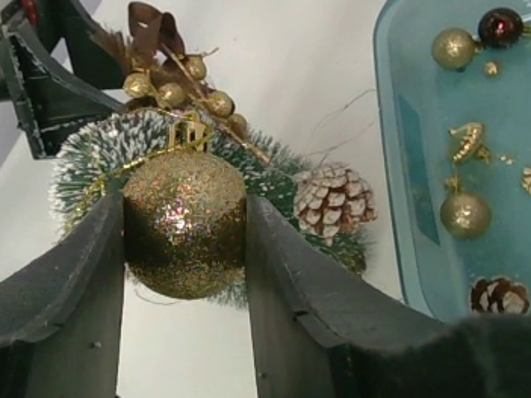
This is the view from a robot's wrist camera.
* **the frosted pinecone near (333, 199) aperture needed (cm):** 3.6
* **camera range to the frosted pinecone near (333, 199) (cm):** 29.5
